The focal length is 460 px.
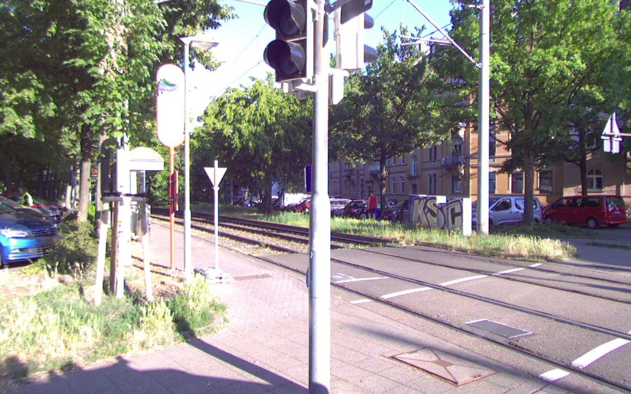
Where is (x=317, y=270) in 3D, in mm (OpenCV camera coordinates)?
(44, 1413, 9265)

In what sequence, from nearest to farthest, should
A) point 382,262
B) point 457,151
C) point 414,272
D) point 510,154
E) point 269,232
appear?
1. point 414,272
2. point 382,262
3. point 269,232
4. point 510,154
5. point 457,151

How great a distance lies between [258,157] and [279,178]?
12.7 ft

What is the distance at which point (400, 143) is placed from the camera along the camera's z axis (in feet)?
94.9

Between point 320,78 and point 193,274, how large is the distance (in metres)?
5.71

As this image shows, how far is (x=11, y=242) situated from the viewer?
8666 millimetres

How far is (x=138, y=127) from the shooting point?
5.83 m

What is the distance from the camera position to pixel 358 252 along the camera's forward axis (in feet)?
39.1

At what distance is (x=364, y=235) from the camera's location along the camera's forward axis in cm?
1696

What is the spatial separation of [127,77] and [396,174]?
55835 mm

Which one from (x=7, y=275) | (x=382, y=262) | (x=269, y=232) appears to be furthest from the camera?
(x=269, y=232)

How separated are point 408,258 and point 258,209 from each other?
23824 mm

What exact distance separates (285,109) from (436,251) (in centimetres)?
2122

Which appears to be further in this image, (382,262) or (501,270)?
(382,262)

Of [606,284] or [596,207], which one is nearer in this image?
[606,284]

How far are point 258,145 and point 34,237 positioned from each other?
2133 centimetres

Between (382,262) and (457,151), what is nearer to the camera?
(382,262)

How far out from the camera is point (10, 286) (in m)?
6.50

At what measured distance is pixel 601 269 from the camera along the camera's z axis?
30.8 feet

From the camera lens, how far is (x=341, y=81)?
3.49m

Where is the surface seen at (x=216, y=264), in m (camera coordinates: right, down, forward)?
(-2.05, 1.34, 9.49)

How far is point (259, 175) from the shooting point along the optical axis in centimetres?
3069

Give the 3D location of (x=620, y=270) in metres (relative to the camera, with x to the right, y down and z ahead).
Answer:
(5.92, 1.37, 9.20)
